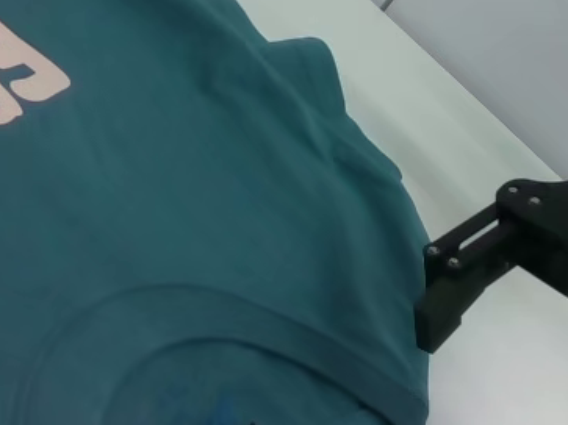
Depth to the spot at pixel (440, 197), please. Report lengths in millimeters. Approximately 591 millimeters.
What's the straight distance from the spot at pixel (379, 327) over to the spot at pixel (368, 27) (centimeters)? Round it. About 41 centimeters, straight-line.
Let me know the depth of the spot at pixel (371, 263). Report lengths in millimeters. The depth is 449 millimeters.
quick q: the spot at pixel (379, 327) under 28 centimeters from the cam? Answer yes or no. No.
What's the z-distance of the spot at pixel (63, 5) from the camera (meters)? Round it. Maybe 0.46 meters.
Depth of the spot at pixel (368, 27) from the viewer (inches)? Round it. I'd say 30 inches.
